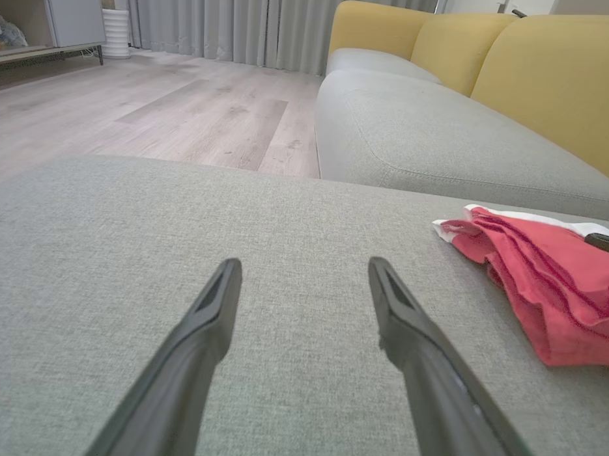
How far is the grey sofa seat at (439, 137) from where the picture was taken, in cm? Approximately 62.0 centimeters.
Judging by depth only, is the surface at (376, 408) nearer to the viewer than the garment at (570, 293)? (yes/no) yes
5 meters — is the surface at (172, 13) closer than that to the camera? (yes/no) yes
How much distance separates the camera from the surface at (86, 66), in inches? The camera is 89.6 inches from the surface at (86, 66).
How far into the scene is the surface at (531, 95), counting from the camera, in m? It's about 1.029 meters away.
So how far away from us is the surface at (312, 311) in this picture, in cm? Approximately 18.2 centimeters.
